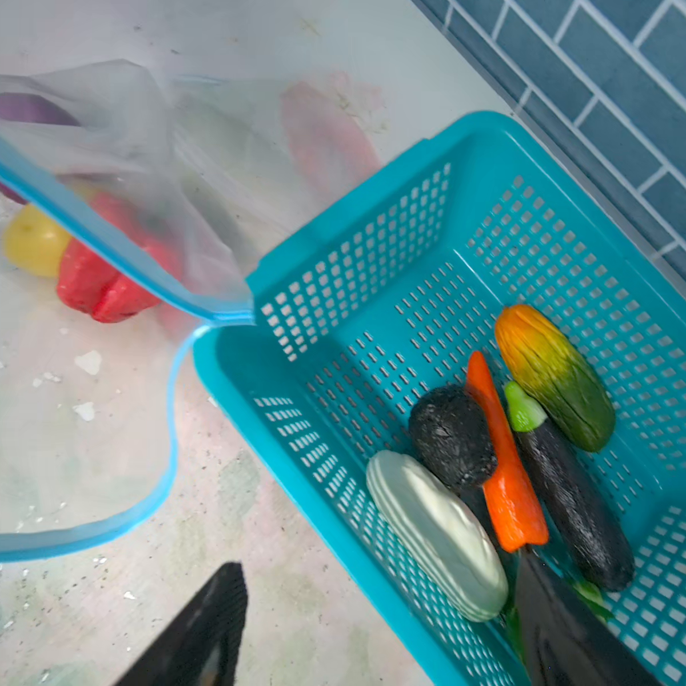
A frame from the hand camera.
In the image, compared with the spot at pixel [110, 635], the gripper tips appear higher.
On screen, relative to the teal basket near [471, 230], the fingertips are lower.
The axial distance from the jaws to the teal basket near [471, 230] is 286 millimeters.
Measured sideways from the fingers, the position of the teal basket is 87 millimeters right.
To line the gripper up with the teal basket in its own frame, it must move 30 millimeters up.
